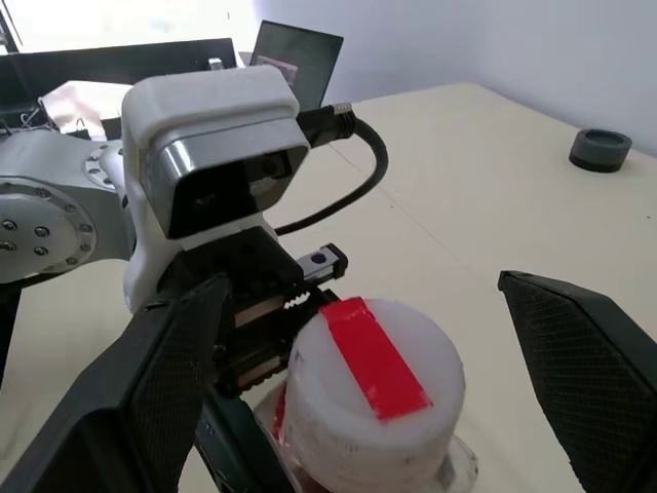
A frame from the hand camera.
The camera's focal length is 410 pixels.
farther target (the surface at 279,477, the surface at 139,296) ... the surface at 139,296
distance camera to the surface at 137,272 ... 152 mm
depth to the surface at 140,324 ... 72 mm
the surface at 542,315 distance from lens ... 85 mm
